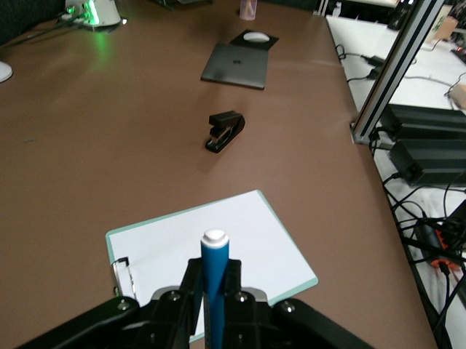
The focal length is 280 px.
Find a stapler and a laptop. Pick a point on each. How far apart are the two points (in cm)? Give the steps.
Stapler: at (228, 123), depth ≈ 66.1 cm
Laptop: at (231, 65), depth ≈ 99.1 cm
Difference across the image ≈ 26.8 cm
Depth difference = 99.1 - 66.1 = 33.0 cm
Total distance = √(difference across the image² + depth difference²) = √(26.8² + 33.0²) = 42.5 cm
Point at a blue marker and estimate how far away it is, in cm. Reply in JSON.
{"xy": [214, 241], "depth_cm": 14.3}
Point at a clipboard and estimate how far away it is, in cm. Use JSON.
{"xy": [157, 246], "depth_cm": 48.1}
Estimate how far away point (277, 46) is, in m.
1.193
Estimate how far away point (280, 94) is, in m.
0.906
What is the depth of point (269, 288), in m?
0.453
